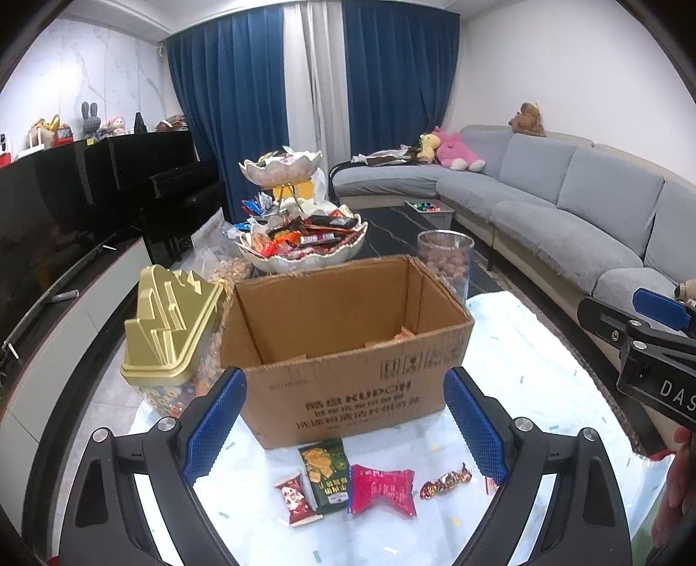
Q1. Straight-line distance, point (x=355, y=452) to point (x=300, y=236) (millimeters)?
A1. 415

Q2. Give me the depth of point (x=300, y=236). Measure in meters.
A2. 0.537

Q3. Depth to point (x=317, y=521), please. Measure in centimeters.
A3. 20.3

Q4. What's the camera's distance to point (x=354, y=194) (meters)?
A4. 1.837

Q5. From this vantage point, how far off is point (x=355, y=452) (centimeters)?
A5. 27.4

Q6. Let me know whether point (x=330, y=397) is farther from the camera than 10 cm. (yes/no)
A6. yes

